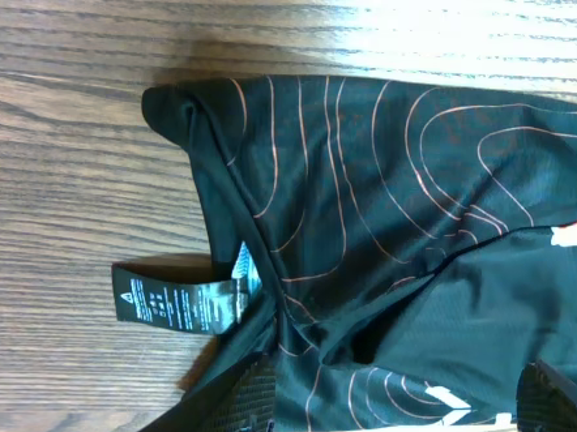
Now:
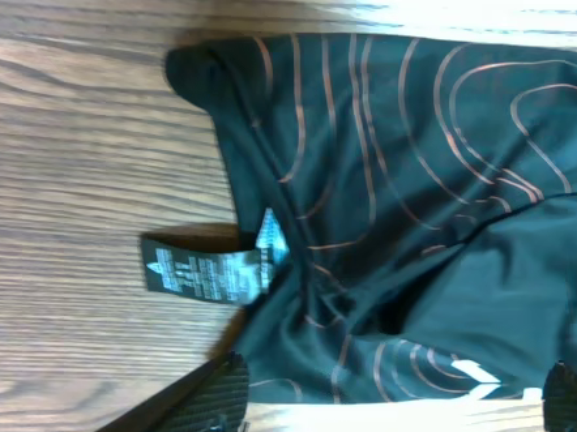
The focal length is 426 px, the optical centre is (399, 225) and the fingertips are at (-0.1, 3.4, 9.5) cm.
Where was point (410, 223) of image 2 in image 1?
[381, 257]
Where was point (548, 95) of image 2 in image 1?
[512, 137]
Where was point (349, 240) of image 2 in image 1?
[322, 272]
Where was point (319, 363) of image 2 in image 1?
[292, 391]
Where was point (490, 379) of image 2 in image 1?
[462, 404]
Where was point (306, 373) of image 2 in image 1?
[279, 402]
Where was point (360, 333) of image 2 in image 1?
[333, 362]
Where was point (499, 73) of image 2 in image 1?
[465, 115]
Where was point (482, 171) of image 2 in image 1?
[449, 208]
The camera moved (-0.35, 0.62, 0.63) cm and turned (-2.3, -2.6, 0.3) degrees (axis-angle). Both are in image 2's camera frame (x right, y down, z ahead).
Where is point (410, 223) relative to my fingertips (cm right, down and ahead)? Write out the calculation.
In image 1: (381, 257)
Lens distortion: small
Without the rotation = (381, 257) rotated by (2.3, 2.6, -0.3) degrees = (400, 240)
Parallax in y = 240 - 223 = 17 px
Pixels from centre = 240 - 225 = 15 px
Depth = (focal length * move down - pixels from centre * move ahead) / parallax = (426 * 0.62 - 15 * 0.63) / 17 = (264.12 - 9.45) / 17 = 254.67 / 17 = 15.0 cm
Right of the camera = (x - centre x) * depth / focal length = (410 - 399) * 15.0 / 426 = 0.4 cm
Down from the camera = (y - centre y) * depth / focal length = (223 - 225) * 15.0 / 426 = -0.1 cm
From the fingertips = (right, down, depth) - fingertips = (0.4, -0.1, 15.0) - (-0.1, 3.4, 9.5) = (0.5, -3.5, 5.5) cm
Between the fingers? no
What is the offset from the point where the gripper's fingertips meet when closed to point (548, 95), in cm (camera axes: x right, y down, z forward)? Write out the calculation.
In image 1: (512, 137)
Lens distortion: small
Without the rotation = (512, 137) rotated by (2.3, 2.6, -0.3) degrees = (534, 117)
Parallax in y = 117 - 95 = 22 px
Pixels from centre = 117 - 225 = -108 px
Depth = (focal length * move down - pixels from centre * move ahead) / parallax = (426 * 0.62 - (-108) * 0.63) / 22 = (264.12 - (-68.04)) / 22 = 332.16 / 22 = 15.1 cm
Right of the camera = (x - centre x) * depth / focal length = (548 - 399) * 15.1 / 426 = 5.3 cm
Down from the camera = (y - centre y) * depth / focal length = (95 - 225) * 15.1 / 426 = -4.6 cm
From the fingertips = (right, down, depth) - fingertips = (5.3, -4.6, 15.1) - (-0.1, 3.4, 9.5) = (5.4, -8.0, 5.6) cm
Between the fingers? no
